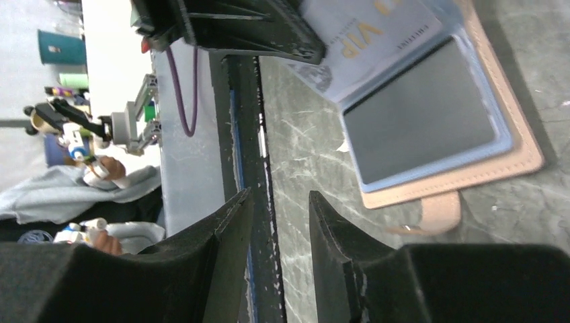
Is 50 mm more than the distance from the fingertips to the card holder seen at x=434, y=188?
A: Yes
B: No
B
